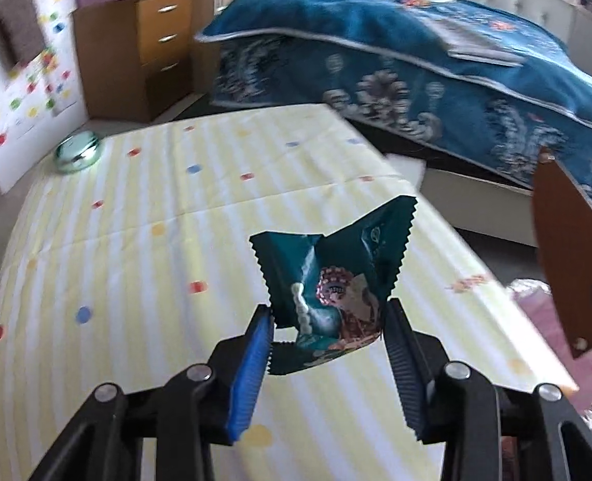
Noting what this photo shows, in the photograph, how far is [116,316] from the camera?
0.654 ft

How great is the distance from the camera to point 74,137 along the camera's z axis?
328mm

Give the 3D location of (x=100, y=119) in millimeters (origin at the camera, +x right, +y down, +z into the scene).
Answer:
(-997, -593, 1307)

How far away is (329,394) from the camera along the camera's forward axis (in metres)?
0.17

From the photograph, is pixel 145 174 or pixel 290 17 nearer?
pixel 145 174

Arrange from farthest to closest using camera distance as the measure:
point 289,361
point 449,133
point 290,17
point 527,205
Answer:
point 527,205
point 449,133
point 290,17
point 289,361

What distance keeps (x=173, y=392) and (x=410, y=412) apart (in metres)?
0.06

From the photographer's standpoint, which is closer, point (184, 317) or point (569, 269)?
point (569, 269)

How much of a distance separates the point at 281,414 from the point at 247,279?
0.10 metres

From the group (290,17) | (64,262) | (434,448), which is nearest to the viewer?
(434,448)

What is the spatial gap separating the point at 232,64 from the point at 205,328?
544mm

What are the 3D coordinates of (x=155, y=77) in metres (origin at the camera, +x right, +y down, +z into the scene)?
(-0.640, -0.713, 1.188)

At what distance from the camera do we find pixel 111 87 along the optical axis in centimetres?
116.9

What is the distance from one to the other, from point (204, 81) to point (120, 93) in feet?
1.49

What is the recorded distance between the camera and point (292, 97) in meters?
0.57

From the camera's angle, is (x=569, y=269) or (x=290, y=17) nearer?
(x=569, y=269)

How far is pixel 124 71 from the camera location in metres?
1.10

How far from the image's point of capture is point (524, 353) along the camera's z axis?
0.623 ft

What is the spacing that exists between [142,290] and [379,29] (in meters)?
0.50

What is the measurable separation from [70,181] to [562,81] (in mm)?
803

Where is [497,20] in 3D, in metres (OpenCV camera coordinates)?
(1.255, -1.427, 1.381)

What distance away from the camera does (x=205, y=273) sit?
233 millimetres

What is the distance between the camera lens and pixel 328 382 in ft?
0.59
